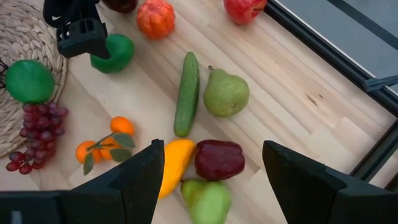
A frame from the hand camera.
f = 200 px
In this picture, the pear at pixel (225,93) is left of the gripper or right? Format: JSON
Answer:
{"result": "right"}
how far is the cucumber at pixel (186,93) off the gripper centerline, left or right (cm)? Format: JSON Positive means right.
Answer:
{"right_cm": -3}
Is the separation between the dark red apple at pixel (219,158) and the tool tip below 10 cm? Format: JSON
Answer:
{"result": false}
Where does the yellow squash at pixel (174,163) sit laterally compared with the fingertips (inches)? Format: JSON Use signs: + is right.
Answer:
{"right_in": -2}
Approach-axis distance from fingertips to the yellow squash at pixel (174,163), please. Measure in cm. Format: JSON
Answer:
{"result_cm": 18}
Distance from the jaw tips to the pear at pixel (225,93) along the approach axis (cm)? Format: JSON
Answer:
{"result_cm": 22}
